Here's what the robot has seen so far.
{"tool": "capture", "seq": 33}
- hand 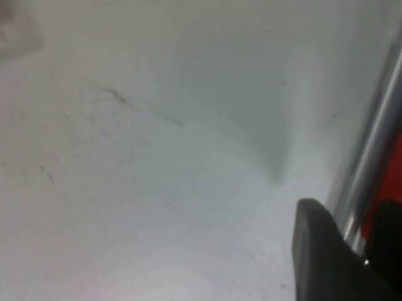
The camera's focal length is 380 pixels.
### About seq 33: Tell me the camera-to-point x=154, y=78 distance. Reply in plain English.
About 128 mm.

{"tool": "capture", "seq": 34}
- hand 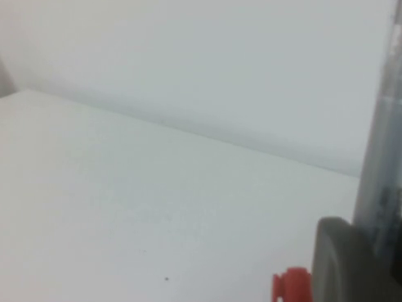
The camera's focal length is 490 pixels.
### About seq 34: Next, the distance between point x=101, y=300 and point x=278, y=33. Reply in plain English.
Looks like 327 mm.

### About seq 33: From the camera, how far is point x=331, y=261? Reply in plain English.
Around 78 mm.

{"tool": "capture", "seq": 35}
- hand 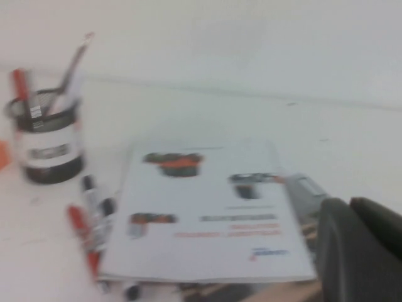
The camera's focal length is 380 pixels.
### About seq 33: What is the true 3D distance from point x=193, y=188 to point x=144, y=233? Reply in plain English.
Estimated: 31 mm.

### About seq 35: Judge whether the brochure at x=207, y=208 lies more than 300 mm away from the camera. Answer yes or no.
yes

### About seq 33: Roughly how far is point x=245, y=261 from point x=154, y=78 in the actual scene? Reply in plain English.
89 mm or so.

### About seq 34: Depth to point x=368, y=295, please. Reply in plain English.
Estimated at 81 mm.

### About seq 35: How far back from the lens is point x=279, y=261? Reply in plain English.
It's 413 mm away.

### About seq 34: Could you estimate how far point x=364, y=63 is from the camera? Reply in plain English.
About 494 mm from the camera.

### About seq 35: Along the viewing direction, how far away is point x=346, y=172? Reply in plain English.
Depth: 567 mm.

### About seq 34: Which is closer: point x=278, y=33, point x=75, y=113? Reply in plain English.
That would be point x=278, y=33.

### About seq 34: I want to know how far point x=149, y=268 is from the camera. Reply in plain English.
Approximately 439 mm.

